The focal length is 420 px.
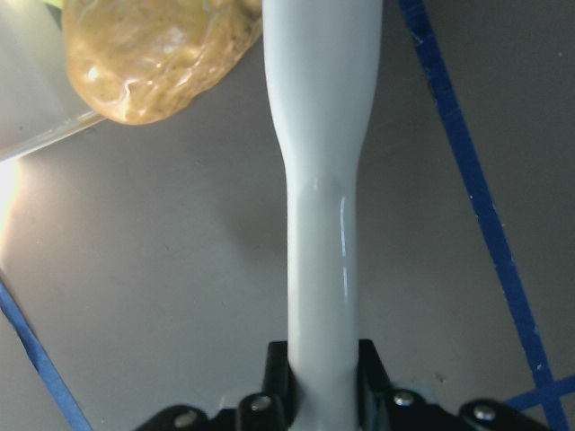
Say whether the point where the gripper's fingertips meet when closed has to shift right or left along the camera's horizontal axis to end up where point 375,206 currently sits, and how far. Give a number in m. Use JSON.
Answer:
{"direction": "right", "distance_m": 0.029}

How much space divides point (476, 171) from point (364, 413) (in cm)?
12.3

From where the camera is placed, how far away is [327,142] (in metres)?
0.139

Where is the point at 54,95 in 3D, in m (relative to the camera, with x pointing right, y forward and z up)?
(-0.111, 0.192, 0.054)

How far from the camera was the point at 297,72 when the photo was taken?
0.140 meters

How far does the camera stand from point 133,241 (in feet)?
0.675

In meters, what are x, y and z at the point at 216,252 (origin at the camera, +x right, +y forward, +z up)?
(-0.038, 0.206, -0.020)

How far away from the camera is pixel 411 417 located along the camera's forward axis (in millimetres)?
105

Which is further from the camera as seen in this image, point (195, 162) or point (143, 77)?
point (195, 162)

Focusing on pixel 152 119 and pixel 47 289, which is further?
pixel 47 289

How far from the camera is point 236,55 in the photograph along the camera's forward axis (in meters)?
0.180

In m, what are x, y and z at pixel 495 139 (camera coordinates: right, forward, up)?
(0.094, 0.193, 0.034)

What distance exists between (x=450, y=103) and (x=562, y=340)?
0.443ft

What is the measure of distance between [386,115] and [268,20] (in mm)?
73

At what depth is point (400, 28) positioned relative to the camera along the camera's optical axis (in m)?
0.185

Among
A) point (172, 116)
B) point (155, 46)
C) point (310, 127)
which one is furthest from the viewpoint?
point (172, 116)

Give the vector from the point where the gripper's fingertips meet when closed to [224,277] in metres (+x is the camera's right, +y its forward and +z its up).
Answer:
(-0.045, 0.049, 0.027)

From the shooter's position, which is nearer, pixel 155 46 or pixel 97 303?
pixel 155 46

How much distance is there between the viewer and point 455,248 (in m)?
0.204

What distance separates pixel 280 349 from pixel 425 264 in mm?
94

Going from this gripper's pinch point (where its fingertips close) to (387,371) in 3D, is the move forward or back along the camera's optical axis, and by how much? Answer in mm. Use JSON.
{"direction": "forward", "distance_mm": 57}

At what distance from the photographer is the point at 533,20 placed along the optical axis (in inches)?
7.18

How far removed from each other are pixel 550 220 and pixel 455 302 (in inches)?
2.35

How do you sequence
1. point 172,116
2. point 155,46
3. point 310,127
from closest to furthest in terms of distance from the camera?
1. point 310,127
2. point 155,46
3. point 172,116

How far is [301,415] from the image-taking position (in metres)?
0.134

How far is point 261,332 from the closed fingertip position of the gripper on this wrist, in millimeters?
61

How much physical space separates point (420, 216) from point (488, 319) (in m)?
0.065
